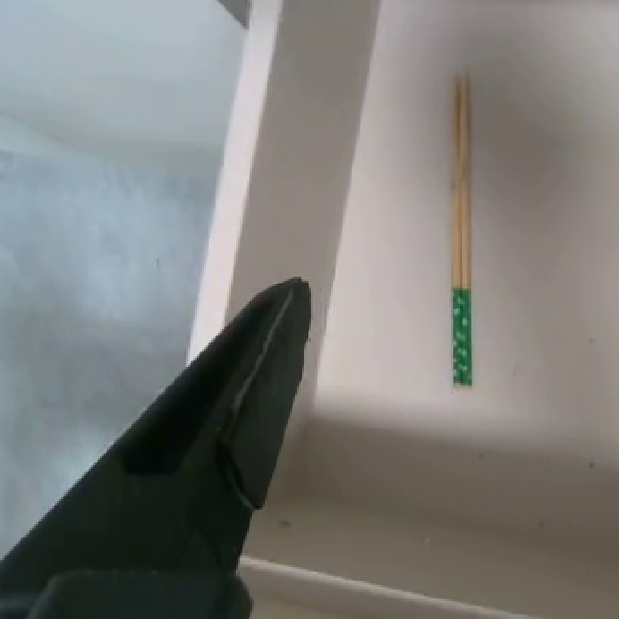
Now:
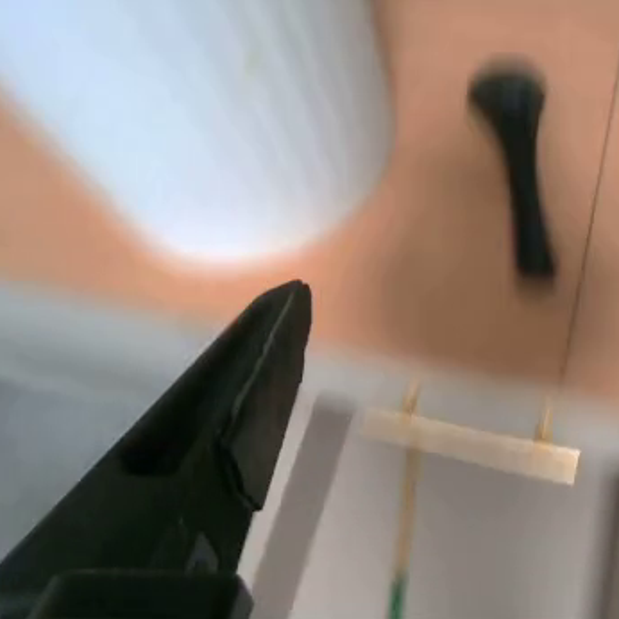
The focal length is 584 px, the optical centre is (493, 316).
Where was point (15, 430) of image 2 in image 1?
[16, 215]
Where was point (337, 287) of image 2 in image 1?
out of view
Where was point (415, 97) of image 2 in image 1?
out of view
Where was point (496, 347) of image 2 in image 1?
out of view
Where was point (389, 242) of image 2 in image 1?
out of view
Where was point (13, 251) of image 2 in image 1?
out of view
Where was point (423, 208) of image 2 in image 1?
out of view
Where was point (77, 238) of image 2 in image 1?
out of view
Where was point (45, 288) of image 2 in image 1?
out of view
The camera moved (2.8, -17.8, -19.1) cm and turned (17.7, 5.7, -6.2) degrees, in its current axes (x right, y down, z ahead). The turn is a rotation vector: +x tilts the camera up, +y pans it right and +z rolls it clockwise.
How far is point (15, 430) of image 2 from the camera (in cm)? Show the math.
Same point in image 1: (16, 215)
Lens distortion: too large to triangulate
Depth by eye ≈ 104.3 cm
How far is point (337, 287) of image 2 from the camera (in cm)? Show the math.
Same point in image 1: out of view, so can't triangulate
Depth by eye ≈ 30.6 cm
